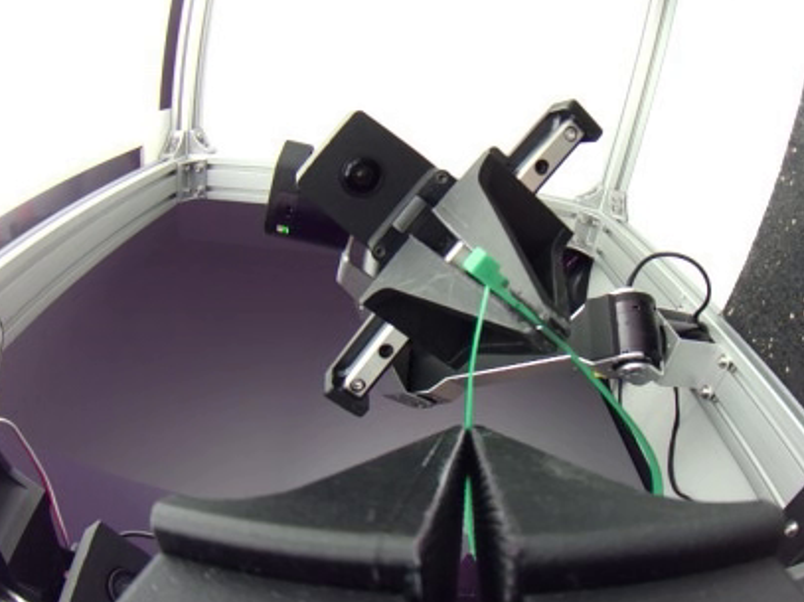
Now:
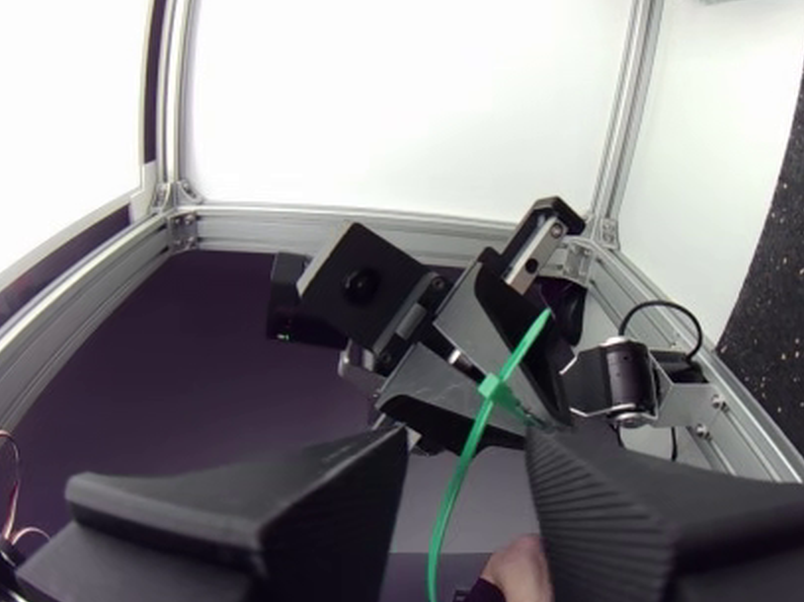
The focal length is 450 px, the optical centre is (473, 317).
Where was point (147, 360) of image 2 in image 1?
[145, 323]
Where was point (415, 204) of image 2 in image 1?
hidden
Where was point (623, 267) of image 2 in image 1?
[630, 236]
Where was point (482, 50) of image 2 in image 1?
[502, 18]
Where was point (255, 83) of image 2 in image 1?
[276, 38]
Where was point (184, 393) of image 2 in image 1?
[180, 358]
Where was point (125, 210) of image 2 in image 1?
[137, 152]
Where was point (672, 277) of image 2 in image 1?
[680, 245]
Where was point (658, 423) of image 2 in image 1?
[664, 380]
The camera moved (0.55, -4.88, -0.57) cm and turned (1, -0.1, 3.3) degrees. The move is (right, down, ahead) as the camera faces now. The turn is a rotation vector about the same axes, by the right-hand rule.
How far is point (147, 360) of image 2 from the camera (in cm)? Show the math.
In image 1: (145, 323)
Lens distortion: too large to triangulate
Depth ≈ 157.4 cm
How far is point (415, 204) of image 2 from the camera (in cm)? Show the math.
In image 1: hidden, so can't triangulate
Depth ≈ 73.2 cm
